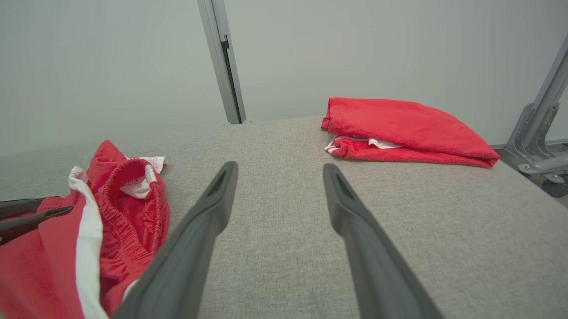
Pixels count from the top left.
The distance from the camera to the garment at pixel [120, 213] is 0.199 meters.
Taking depth into account, the spot at [280, 129] and the garment at pixel [120, 213] are 0.260 meters apart.
As for the spot at [255, 225] and the spot at [248, 99], the farther away is the spot at [248, 99].
